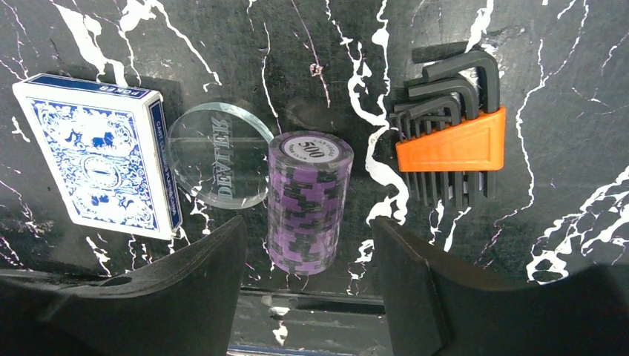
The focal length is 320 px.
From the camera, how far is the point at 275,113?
0.541 ft

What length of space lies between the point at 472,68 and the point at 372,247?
0.120 meters

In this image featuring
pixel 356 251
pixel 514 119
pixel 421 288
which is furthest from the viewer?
pixel 356 251

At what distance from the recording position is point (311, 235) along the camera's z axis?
156 millimetres

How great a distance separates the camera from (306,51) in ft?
0.480

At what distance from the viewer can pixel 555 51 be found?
134 mm

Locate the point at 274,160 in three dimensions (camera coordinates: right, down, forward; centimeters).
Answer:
(-1.8, -0.9, 14.2)

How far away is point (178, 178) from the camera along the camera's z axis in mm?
187

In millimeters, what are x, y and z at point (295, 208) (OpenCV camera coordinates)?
(-9, 13, 148)

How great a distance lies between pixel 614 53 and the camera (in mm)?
132

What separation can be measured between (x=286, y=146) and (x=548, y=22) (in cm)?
12.0

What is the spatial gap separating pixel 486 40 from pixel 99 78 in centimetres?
18.7

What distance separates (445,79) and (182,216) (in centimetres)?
17.6

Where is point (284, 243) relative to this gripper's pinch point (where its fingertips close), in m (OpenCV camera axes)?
(-0.013, 0.012, 0.012)

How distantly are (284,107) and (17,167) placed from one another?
0.187m

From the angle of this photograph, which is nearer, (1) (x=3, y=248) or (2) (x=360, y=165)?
(2) (x=360, y=165)

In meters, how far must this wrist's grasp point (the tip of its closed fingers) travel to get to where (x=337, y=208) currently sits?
0.015

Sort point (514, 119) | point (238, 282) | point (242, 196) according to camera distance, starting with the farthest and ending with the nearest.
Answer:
point (242, 196) > point (514, 119) > point (238, 282)

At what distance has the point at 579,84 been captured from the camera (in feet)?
0.459

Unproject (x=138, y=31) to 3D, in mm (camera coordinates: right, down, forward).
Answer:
(-83, -71, 150)

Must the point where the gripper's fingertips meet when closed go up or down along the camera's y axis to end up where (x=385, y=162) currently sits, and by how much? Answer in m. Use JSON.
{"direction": "up", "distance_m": 0.029}

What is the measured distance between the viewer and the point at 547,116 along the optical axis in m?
0.149

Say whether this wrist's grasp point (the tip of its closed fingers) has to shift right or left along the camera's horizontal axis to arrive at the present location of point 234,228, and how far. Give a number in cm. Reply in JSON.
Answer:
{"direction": "left", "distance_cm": 2.9}

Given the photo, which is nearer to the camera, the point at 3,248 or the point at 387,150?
the point at 387,150

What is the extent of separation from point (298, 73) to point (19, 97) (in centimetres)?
13.8

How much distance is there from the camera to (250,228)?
0.697 ft
